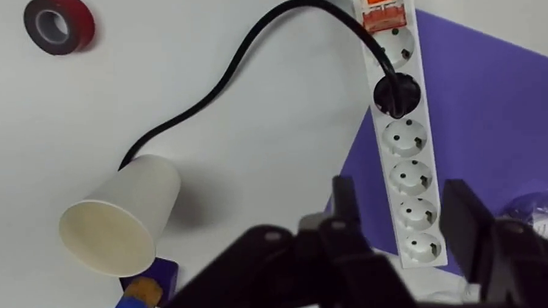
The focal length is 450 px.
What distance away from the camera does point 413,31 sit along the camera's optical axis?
1.147ft

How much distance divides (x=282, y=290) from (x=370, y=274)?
31 mm

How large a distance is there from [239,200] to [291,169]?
0.075 meters

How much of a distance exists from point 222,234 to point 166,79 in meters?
0.195

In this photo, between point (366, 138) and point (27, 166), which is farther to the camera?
point (27, 166)

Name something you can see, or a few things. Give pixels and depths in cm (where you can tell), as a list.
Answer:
- white extension cord [405, 138]
- purple sheet [536, 111]: 40.4 cm

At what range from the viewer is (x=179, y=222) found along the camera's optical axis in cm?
54.3

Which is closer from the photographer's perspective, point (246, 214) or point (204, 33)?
point (204, 33)

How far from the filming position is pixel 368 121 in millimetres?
438

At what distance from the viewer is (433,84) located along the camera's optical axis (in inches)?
16.15

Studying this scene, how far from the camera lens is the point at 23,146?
0.523 metres

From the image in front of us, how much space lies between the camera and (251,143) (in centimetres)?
47.4

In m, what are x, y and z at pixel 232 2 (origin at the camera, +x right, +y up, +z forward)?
(-0.036, 0.136, 0.406)

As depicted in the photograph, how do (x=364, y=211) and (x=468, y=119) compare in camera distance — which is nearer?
(x=468, y=119)

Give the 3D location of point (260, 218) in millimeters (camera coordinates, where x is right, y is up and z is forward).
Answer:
(-15, -75, 520)

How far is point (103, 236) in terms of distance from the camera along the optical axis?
1.500 feet

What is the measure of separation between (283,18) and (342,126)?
119 millimetres

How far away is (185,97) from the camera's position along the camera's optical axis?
18.11 inches
